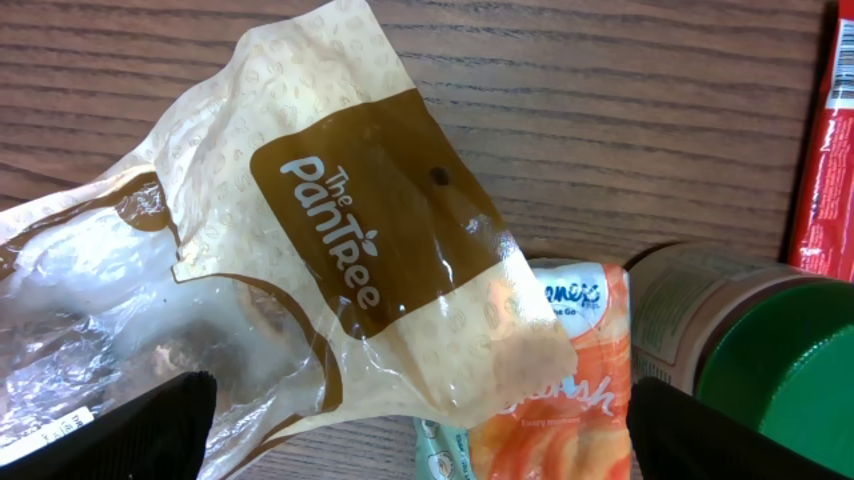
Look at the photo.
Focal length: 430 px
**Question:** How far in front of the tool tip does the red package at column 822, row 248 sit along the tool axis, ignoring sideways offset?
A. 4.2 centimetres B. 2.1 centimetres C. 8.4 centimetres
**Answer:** C

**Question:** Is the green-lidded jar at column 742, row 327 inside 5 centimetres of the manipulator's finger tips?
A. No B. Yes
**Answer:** A

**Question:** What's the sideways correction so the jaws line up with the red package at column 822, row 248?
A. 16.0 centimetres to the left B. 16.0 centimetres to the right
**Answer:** B

